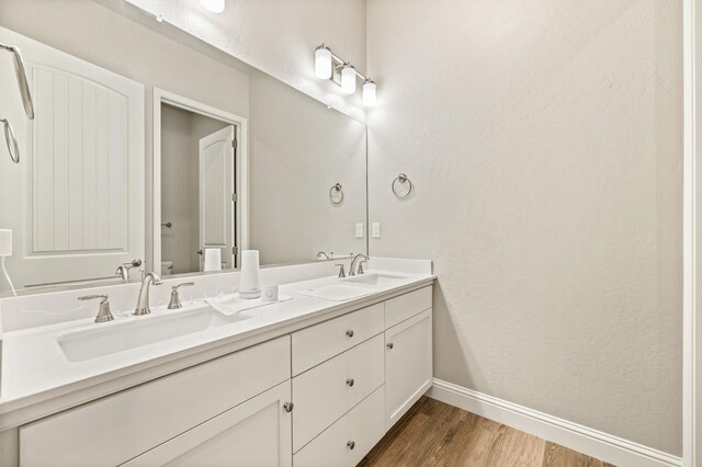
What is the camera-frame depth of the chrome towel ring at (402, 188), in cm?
212.7
